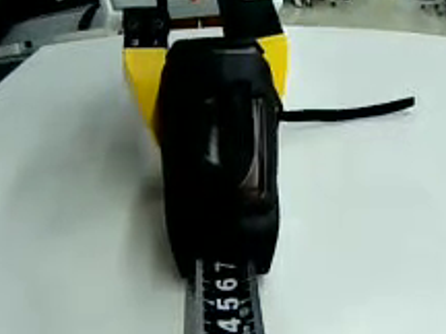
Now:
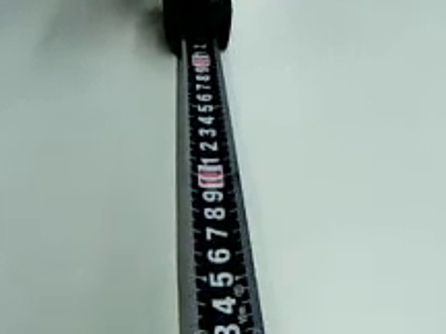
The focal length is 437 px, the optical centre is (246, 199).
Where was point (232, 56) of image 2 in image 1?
[277, 289]
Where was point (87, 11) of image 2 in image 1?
[71, 164]
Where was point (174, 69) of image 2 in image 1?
[187, 312]
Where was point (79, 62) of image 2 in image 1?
[46, 274]
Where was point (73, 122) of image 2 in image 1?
out of view
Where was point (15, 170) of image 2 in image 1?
out of view
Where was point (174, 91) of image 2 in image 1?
out of view
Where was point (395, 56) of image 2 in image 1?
out of view
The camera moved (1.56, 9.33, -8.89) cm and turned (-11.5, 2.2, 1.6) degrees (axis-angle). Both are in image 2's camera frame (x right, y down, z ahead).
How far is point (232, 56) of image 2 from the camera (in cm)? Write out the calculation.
In image 1: (277, 289)
Lens distortion: too large to triangulate
Depth by eye ~ 27.2 cm
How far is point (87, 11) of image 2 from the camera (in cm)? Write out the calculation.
In image 1: (71, 164)
Lens distortion: too large to triangulate
Depth by eye ~ 33.5 cm
